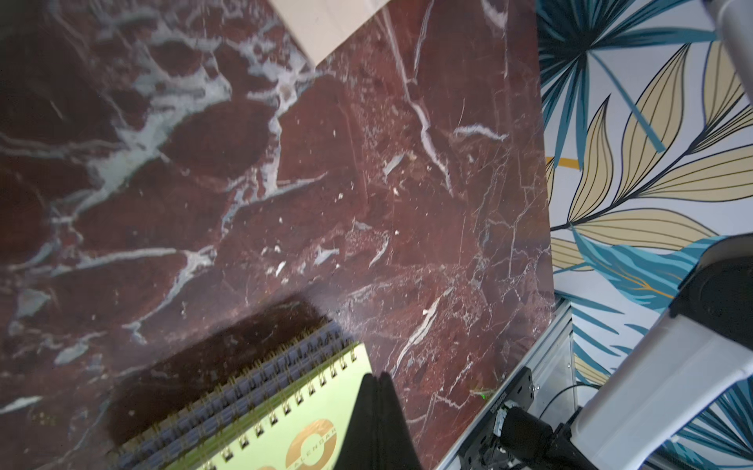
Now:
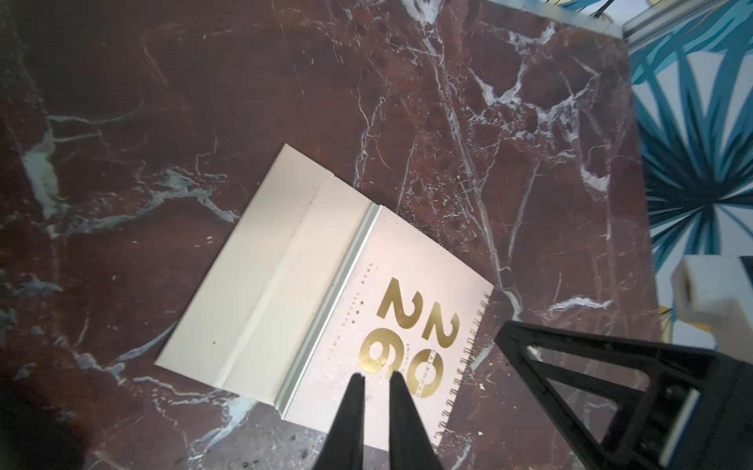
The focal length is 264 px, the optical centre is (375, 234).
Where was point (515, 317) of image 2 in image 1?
[424, 132]
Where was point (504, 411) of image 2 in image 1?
[417, 216]
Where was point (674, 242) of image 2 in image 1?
[558, 96]
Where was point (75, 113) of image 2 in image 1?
out of view
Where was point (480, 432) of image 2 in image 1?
[397, 232]
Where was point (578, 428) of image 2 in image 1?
moved
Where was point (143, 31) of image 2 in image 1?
out of view
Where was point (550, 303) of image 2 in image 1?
[455, 126]
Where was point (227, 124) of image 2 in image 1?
out of view
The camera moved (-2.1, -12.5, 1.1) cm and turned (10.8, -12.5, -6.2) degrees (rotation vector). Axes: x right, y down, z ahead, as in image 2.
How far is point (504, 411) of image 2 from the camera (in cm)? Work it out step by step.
Match in image 1: (417, 216)
Lens distortion: small, but non-square pixels can throw off triangulation
Depth ~ 26.7 cm
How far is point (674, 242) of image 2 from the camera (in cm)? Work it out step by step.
Match in image 1: (558, 96)
Lens distortion: small, but non-square pixels can throw off triangulation
Depth ~ 43.1 cm
